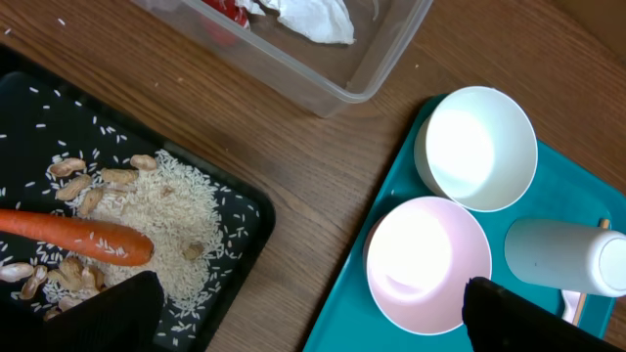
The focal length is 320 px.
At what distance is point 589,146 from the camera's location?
38.7 centimetres

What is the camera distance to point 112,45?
288 mm

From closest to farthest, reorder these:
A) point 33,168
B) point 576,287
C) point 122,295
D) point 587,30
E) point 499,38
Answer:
point 122,295, point 33,168, point 576,287, point 499,38, point 587,30

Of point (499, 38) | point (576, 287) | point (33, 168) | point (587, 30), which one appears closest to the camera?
point (33, 168)

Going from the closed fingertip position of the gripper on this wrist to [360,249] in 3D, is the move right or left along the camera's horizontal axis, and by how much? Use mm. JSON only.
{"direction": "right", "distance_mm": 46}

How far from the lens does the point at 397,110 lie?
340 millimetres

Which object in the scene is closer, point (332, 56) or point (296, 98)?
point (296, 98)

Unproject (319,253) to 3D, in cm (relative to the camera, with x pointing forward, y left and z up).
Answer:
(31.1, -0.5, -7.5)

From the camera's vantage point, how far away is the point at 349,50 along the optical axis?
0.333m

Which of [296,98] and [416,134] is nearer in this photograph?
[296,98]

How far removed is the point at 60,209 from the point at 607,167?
59.4 centimetres

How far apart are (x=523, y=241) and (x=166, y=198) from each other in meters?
0.357

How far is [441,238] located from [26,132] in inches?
15.35

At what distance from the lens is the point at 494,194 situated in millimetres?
324

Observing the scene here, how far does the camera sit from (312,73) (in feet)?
0.739

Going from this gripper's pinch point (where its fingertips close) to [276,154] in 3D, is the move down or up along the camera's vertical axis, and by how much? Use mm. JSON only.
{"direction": "up", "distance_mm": 55}

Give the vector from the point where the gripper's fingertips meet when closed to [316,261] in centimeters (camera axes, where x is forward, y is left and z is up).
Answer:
(21.4, -0.3, -4.8)

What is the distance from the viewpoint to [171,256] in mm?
275

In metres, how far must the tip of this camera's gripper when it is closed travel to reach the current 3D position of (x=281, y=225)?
0.213

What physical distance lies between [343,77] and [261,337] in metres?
0.267

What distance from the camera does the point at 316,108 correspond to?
0.995 ft

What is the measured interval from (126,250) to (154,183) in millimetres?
60

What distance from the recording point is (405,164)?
333 mm

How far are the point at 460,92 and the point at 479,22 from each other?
128mm

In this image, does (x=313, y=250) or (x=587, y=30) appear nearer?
(x=313, y=250)

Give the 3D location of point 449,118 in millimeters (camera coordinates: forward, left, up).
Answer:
(342, -146, 63)

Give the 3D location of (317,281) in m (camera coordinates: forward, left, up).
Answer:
(0.308, -0.003, -0.101)
